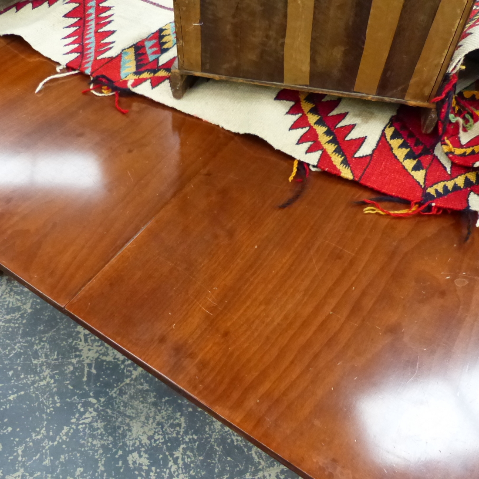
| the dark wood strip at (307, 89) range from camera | 103.9 cm |
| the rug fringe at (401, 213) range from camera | 95.2 cm |
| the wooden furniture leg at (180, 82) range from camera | 109.2 cm |
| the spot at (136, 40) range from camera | 123.7 cm |
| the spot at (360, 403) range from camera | 78.7 cm |
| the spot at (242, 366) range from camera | 81.1 cm |
